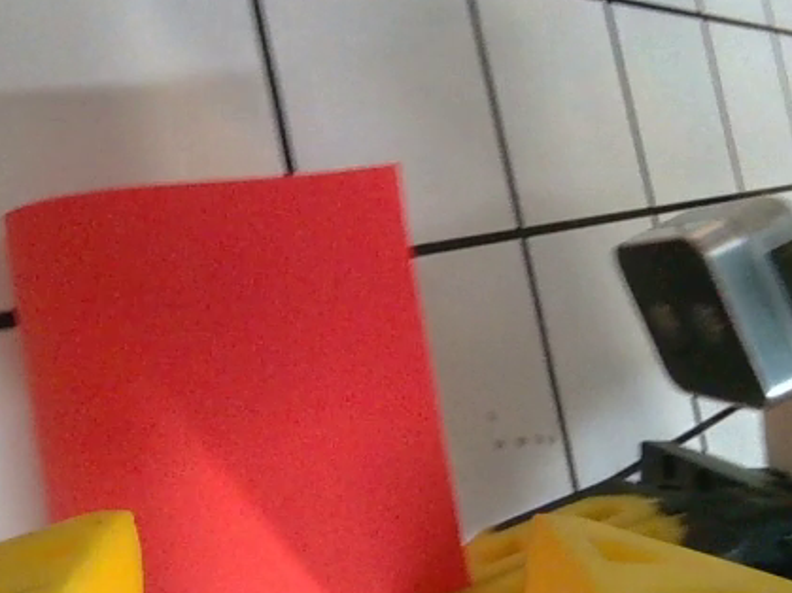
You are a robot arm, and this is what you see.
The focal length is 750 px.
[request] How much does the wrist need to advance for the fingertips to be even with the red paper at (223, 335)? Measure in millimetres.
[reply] 61 mm.
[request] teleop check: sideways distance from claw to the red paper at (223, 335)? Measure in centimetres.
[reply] Left: 2.1 cm.
